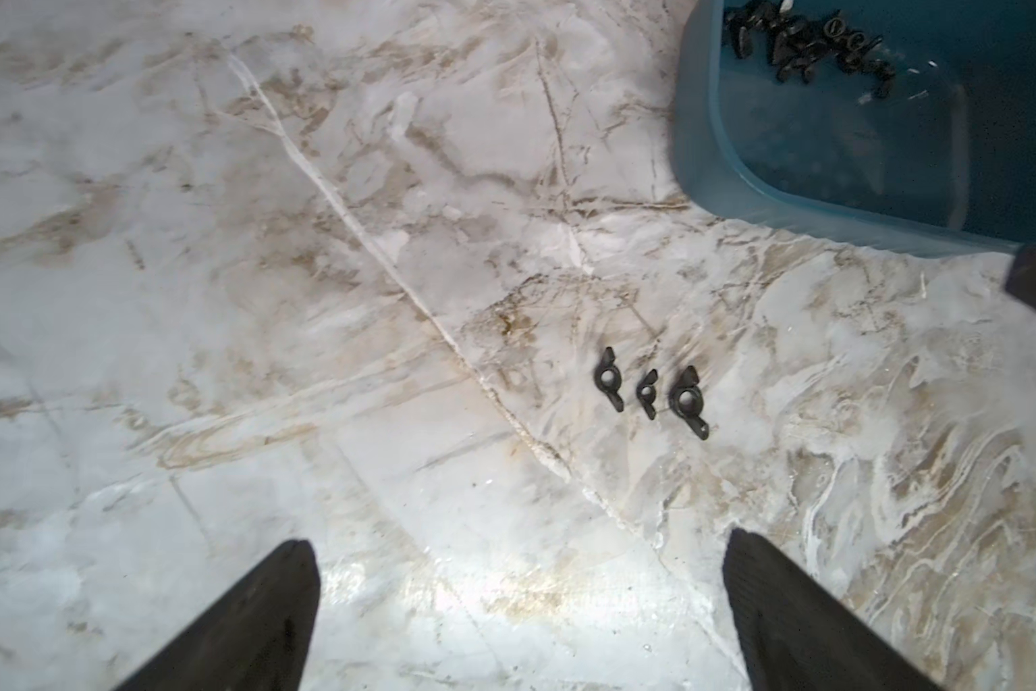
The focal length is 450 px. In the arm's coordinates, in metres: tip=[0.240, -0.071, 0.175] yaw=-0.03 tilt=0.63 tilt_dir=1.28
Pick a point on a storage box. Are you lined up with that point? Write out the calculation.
Storage box: at (1017, 112)
Spot straight below the gripper: (467, 439)
Error right in the image ≈ 0.352 m
Error up in the image ≈ 0.192 m
Image right, in the arm's axes = (cos(yaw), sin(yaw)) = (cos(-0.03), sin(-0.03)) = (1.000, -0.030)
Image up, in the arm's axes = (-sin(yaw), cos(yaw)) = (0.030, 1.000)
Move = error right × image right + error up × image up = 0.352 × (1.000, -0.030) + 0.192 × (0.030, 1.000) = (0.358, 0.181) m
Goal = tip + move = (0.240, -0.071) + (0.358, 0.181) = (0.598, 0.110) m
Distance to move = √(0.358² + 0.181²) = 0.401 m
Lined up (within 0.02 m)? 0.401 ≥ 0.02, so no
